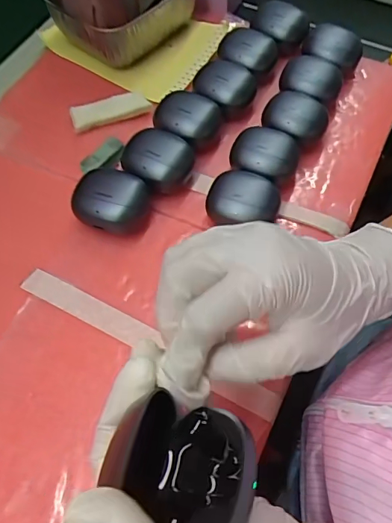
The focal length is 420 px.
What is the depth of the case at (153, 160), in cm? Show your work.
Endpoints: (130, 138), (188, 176)
True size ≈ 5.7 cm
Size in pixels = √((188 - 130)² + (176 - 138)²) = 69 px
Depth = focal length × true size / size in pixels = 420 × 5.7 / 69 = 34.7 cm
